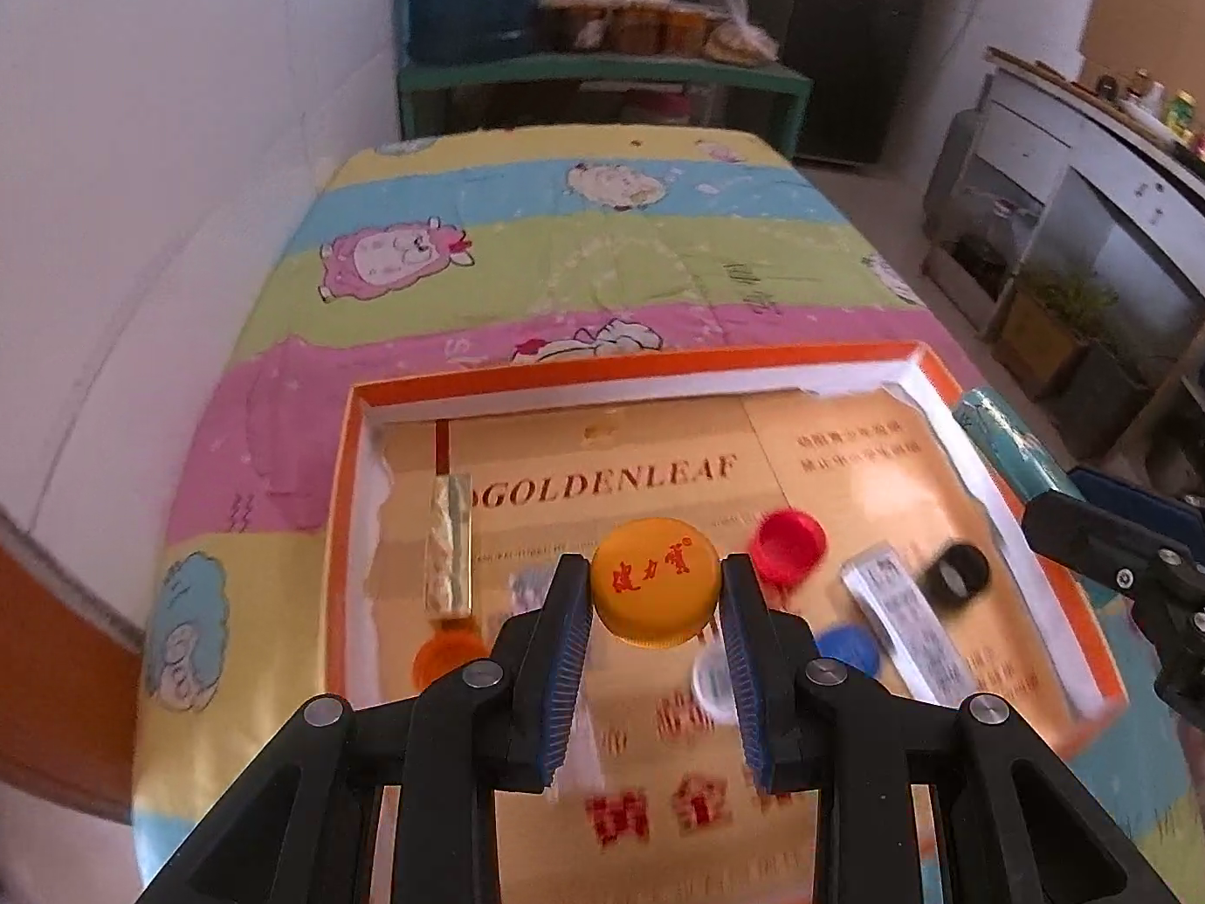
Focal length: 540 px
Q: Can I get the width of the orange bottle cap seen at [657, 575] (inches)? Leave out the unit.
A: 1.1
Q: Which one's nearer, the orange-rimmed box or the orange bottle cap seen at [657, 575]?
A: orange bottle cap
